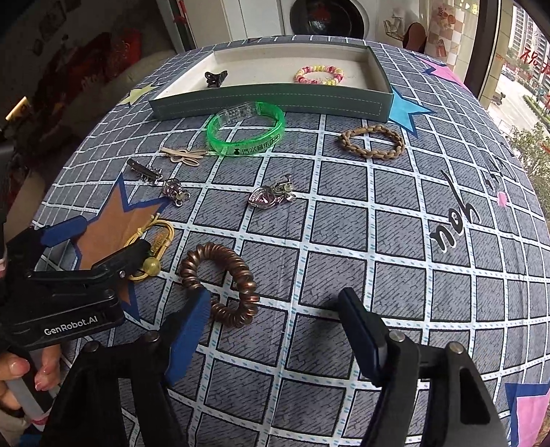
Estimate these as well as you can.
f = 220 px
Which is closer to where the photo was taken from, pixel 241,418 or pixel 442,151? Pixel 241,418.
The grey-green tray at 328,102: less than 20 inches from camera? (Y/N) Y.
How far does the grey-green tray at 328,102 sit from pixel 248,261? About 6.7 inches.
